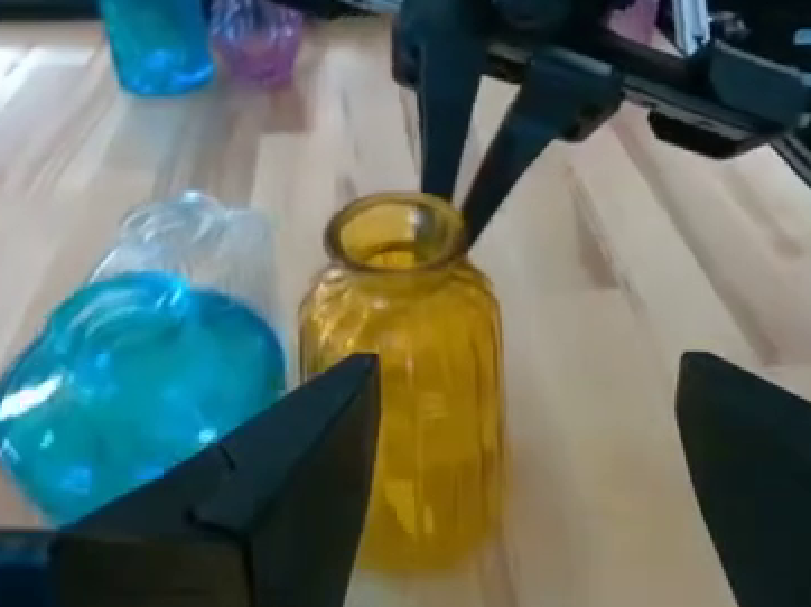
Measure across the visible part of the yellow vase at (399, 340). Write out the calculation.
True size ≈ 11.6 cm
Edge pixels: (392, 193), (412, 571)
Apparent size = √((412 − 392)² + (571 − 193)²) = 379 px
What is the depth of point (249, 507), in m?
0.060
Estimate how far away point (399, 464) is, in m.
0.195
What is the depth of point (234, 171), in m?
0.411
